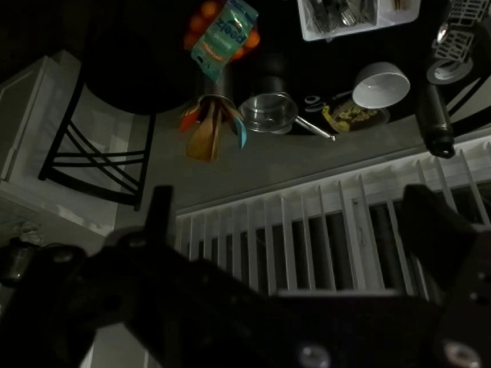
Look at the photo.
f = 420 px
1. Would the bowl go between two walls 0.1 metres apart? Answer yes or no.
No.
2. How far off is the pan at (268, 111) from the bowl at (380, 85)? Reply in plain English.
The straight-line distance between the bowl and the pan is 0.38 metres.
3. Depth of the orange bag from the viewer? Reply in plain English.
The depth of the orange bag is 1.19 metres.
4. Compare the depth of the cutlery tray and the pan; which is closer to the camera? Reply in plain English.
Between the cutlery tray and the pan, the one more in the foreground is the cutlery tray.
